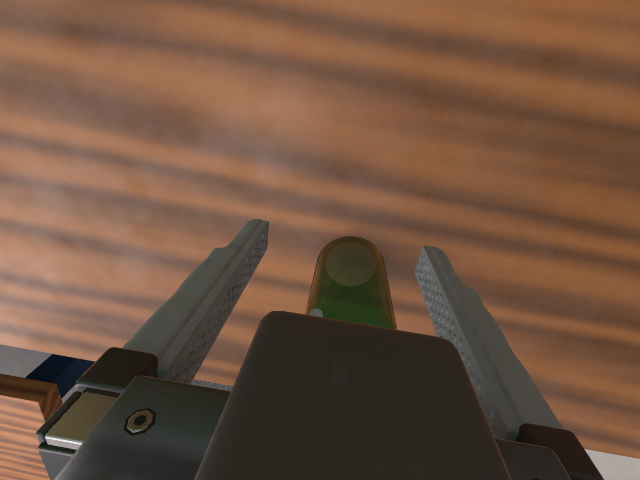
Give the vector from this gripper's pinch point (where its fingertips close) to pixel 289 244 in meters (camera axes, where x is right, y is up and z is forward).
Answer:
(-0.037, 0.000, 0.092)

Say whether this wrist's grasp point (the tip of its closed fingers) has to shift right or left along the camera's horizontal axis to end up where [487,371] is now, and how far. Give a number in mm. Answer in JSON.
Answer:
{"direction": "right", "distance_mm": 35}

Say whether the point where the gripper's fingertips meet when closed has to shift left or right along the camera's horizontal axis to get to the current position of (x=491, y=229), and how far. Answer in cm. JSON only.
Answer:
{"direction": "right", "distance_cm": 11.8}

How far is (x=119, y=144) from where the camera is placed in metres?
0.24

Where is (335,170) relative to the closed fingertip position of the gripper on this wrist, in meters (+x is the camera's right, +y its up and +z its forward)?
(-0.001, 0.055, 0.063)

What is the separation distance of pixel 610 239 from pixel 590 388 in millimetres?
154

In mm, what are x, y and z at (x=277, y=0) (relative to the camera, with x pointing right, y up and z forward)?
(-26, 146, 192)

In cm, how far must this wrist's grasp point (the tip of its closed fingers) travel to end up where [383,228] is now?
8.8

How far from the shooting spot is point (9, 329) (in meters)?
0.33

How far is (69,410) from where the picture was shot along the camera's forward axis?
62 mm

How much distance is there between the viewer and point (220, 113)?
0.22 metres

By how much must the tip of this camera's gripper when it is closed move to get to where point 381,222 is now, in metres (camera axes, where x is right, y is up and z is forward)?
(0.036, 0.017, 0.076)

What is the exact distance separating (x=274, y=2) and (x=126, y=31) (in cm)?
10.1

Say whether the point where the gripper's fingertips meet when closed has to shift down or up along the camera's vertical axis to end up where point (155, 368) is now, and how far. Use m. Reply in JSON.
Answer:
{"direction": "down", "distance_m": 0.027}

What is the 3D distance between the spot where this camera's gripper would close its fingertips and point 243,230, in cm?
5.3

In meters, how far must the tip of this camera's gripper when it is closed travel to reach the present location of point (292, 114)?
0.11

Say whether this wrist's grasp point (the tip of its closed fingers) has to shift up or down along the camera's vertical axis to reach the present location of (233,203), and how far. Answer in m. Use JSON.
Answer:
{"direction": "up", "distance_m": 0.033}

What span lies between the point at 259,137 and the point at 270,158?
1.6 centimetres

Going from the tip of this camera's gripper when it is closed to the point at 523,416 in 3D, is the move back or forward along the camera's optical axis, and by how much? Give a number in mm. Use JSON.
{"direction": "back", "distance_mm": 93}

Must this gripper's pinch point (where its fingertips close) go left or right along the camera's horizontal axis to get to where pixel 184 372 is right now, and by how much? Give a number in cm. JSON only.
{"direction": "left", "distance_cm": 4.9}
